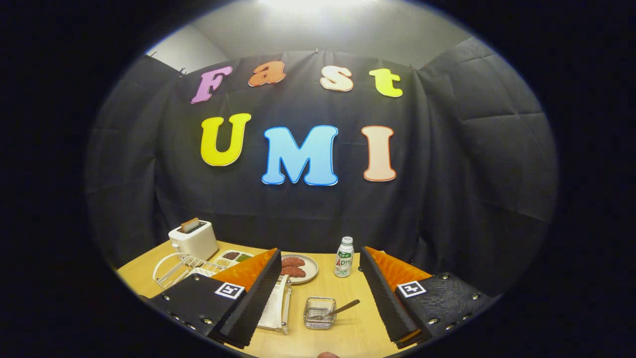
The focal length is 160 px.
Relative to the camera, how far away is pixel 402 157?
0.725 metres

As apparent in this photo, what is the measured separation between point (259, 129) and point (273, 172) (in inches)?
9.96

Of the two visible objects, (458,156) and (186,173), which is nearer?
(458,156)

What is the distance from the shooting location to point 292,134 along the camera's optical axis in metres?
0.702

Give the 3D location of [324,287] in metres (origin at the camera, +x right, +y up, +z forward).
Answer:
(0.006, -0.404, 0.462)

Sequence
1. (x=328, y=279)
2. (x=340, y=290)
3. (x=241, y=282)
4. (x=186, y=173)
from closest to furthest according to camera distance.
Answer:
(x=241, y=282) → (x=340, y=290) → (x=328, y=279) → (x=186, y=173)

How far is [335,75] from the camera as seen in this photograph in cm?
68.7

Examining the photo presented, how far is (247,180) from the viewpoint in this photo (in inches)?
27.90

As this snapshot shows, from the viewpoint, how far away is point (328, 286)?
1.522 ft

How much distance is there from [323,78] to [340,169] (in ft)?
1.881

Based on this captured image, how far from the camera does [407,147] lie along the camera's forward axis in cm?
71.8

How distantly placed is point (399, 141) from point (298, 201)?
58.9 cm

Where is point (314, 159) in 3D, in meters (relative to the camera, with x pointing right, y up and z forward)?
(-0.036, 0.133, 0.711)

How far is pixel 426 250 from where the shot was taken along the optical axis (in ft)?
2.293

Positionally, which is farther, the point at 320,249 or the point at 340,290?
the point at 320,249

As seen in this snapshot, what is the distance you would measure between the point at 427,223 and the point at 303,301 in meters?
0.735

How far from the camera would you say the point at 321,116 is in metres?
0.701
